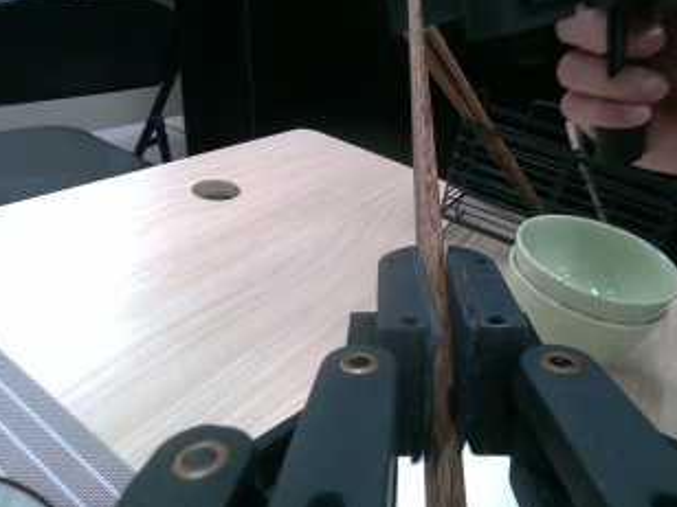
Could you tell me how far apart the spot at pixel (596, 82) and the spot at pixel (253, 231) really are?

32.9 centimeters.

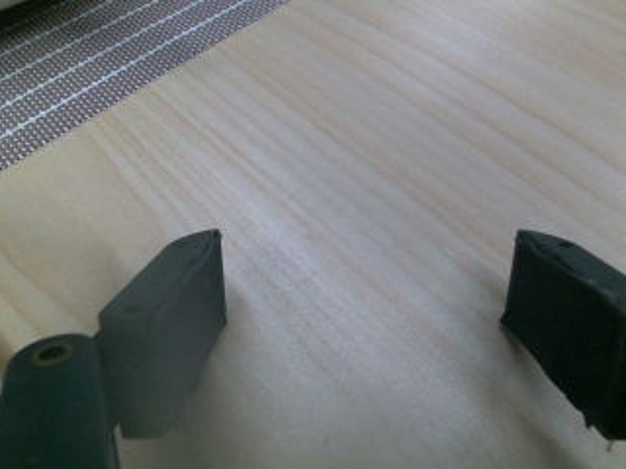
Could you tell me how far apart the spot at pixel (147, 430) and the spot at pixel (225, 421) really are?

3.1 centimeters.

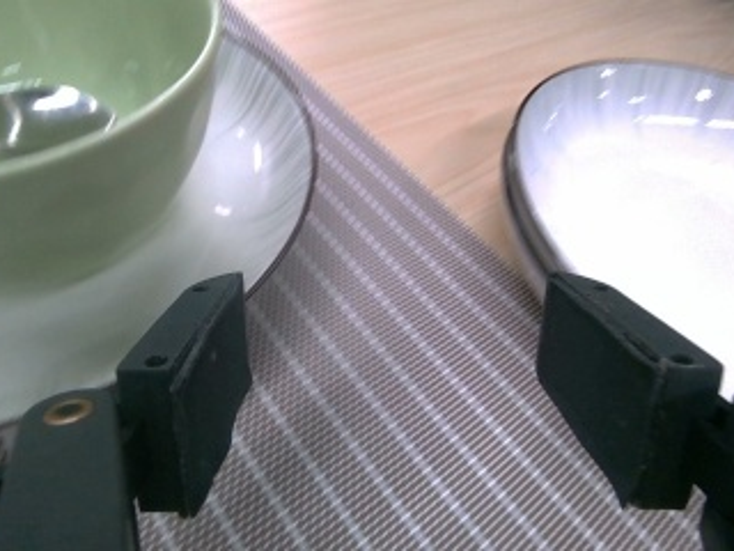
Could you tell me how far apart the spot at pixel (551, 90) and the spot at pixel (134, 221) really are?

16.2 centimeters.

